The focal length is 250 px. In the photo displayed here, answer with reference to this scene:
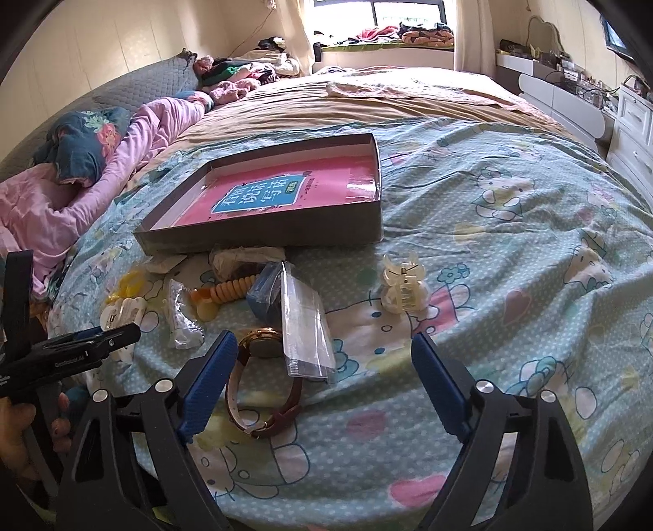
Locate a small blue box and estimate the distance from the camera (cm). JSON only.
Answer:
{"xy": [263, 294], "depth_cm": 17.9}

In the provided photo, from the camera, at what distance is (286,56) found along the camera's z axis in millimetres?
1696

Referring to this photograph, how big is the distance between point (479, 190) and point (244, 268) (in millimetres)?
278

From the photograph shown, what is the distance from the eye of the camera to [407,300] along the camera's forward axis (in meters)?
0.172

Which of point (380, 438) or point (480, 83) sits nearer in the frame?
point (380, 438)

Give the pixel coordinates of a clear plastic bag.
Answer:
[306, 327]

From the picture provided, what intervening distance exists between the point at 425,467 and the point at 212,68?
2.518 m

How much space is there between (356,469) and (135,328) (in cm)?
20.7

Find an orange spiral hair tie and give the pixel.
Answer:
(233, 288)

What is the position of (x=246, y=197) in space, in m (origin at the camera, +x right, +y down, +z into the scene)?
(-0.105, -0.097, 0.318)

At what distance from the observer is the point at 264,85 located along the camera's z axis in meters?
1.428

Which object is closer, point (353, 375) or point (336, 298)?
point (353, 375)

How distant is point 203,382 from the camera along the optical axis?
0.079 meters

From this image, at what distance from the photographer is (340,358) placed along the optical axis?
0.531ft

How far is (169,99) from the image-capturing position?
795 millimetres

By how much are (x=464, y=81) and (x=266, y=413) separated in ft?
4.491

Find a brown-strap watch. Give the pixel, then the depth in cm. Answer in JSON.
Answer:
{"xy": [261, 351], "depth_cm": 16.8}

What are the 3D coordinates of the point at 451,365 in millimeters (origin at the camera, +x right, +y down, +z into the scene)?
(48, 36, 80)

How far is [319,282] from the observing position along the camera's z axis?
215mm

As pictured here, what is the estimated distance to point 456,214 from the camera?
0.768ft

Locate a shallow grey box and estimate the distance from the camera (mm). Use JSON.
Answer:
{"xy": [265, 235], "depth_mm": 223}

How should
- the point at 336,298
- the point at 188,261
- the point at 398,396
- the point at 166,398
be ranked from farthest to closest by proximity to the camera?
1. the point at 188,261
2. the point at 336,298
3. the point at 398,396
4. the point at 166,398
